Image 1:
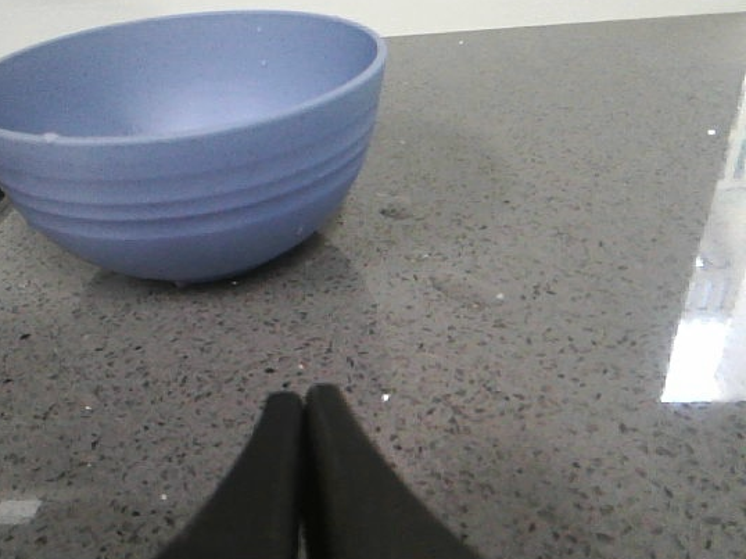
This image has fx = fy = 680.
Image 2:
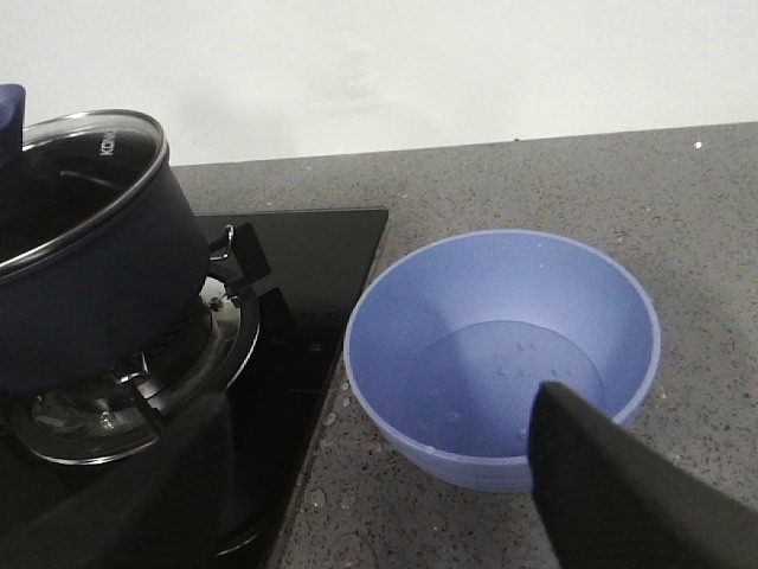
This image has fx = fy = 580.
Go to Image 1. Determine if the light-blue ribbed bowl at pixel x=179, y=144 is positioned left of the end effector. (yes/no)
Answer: Yes
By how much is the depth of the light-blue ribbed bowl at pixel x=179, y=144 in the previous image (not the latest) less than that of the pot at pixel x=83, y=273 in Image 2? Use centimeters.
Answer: 10.5
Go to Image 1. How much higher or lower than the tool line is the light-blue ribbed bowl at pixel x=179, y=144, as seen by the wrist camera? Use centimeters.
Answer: up by 3.5
